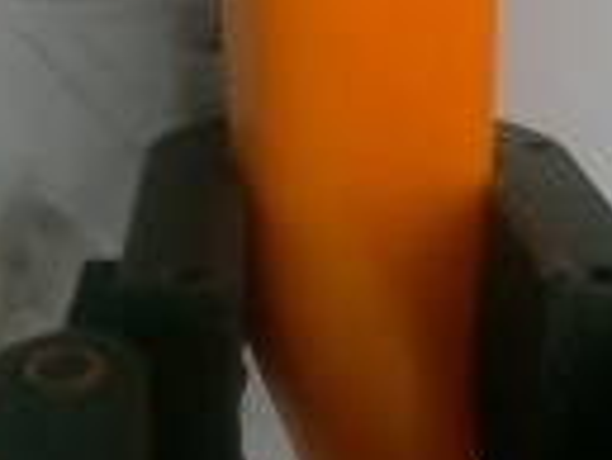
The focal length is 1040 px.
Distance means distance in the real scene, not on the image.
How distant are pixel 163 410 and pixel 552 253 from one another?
3.2 centimetres

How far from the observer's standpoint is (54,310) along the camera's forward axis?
0.497ft

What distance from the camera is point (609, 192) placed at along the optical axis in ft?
0.569

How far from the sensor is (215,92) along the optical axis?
0.156 metres

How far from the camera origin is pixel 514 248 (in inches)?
3.31

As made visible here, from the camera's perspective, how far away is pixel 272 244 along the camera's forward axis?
0.301 ft

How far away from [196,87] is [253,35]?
6.9 cm

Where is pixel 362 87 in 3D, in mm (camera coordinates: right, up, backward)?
(5, 12, -86)

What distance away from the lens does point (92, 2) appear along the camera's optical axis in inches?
5.92

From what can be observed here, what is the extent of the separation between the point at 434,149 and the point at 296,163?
0.039ft

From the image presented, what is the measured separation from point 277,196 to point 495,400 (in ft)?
0.083

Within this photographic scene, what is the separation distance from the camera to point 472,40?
0.087 metres

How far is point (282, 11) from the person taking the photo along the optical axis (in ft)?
0.277

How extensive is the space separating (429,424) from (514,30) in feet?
0.300

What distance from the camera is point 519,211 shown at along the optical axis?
0.284ft

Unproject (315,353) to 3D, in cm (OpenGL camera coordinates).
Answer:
(0.1, -1.1, -9.3)

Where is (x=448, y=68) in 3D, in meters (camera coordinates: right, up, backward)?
(0.012, 0.014, -0.087)

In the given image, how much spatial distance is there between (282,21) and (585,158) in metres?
0.100
